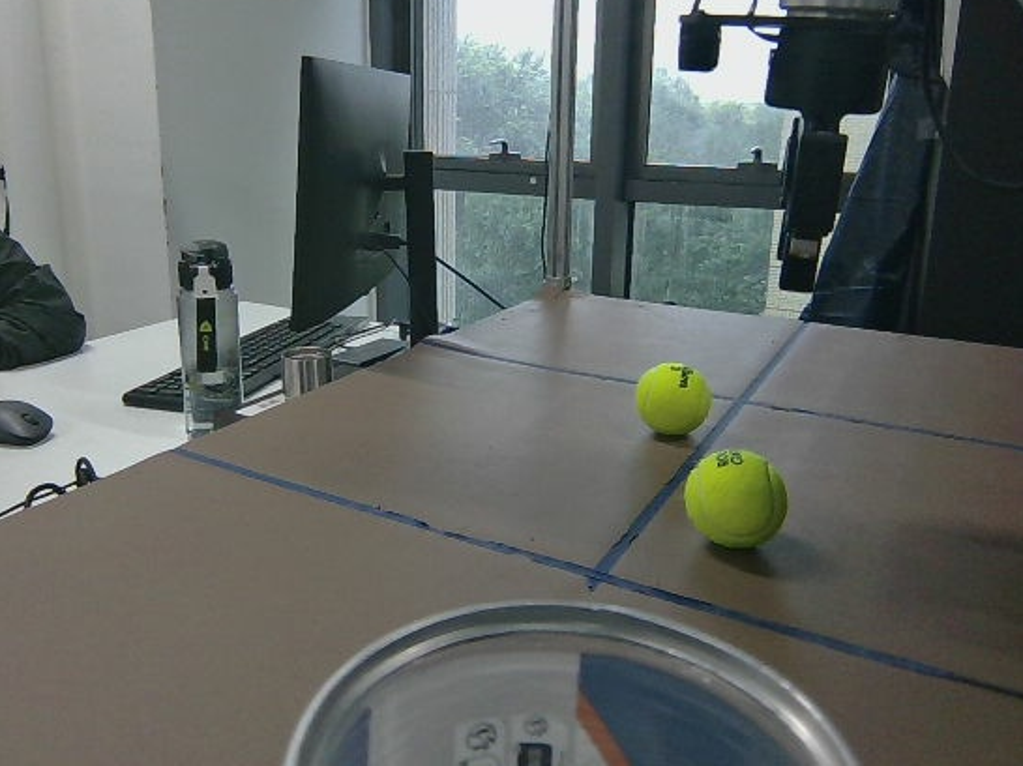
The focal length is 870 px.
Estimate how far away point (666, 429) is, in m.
0.79
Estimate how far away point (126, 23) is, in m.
2.23
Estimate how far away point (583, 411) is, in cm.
87.0
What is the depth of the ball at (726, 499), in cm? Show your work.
Real size: about 6.6 cm
Edge pixels: (684, 499), (785, 499)
Size in the image = 785 - 684 = 101 px
Distance from the camera = focal length * real size / size in the image = 870 * 6.6 / 101 = 56.9 cm
